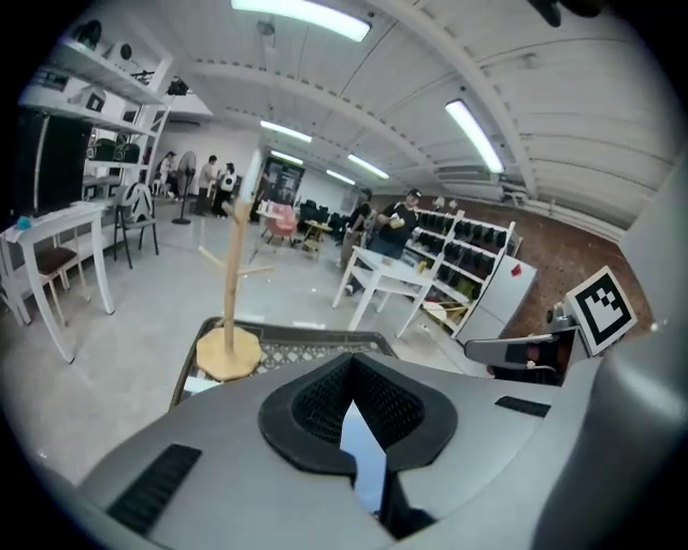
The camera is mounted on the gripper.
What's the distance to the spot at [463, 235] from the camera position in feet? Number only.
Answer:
8.1
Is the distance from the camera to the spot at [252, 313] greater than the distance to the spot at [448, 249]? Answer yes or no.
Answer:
No
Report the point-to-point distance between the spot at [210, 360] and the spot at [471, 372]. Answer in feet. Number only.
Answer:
8.1
